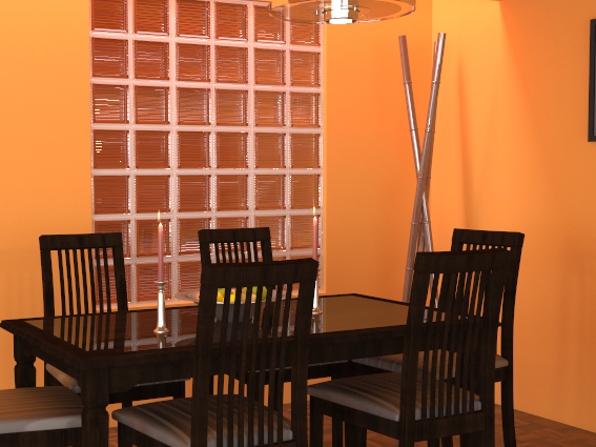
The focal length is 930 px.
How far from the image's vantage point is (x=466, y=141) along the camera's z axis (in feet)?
13.9

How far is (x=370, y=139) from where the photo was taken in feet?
13.9

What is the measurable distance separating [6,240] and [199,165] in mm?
852

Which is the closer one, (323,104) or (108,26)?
(108,26)

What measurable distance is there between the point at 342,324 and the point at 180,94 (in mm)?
1522

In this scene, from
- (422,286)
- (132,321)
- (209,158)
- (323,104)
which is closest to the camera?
(422,286)

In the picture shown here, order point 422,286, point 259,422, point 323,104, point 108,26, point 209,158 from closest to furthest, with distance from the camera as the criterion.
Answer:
1. point 259,422
2. point 422,286
3. point 108,26
4. point 209,158
5. point 323,104

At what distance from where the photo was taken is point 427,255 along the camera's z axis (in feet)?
7.43

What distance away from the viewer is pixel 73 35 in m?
3.47

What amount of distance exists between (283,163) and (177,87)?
0.59 m

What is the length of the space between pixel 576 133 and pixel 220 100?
140 centimetres

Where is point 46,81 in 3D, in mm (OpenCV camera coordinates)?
(-937, -531, 3418)

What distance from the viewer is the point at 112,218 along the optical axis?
11.8ft

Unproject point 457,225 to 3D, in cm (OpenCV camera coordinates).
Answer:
(71, 1, 429)

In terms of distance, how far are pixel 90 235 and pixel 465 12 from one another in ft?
6.82

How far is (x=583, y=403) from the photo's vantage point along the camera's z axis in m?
3.72

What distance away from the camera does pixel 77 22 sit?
347cm

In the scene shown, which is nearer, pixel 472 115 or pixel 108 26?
pixel 108 26

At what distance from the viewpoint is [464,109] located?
4.23 m

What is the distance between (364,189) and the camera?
4225 mm

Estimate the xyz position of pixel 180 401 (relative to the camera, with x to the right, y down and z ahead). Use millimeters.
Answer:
(-298, 451, 2342)

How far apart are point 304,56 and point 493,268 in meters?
1.91

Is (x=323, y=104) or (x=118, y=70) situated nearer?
(x=118, y=70)
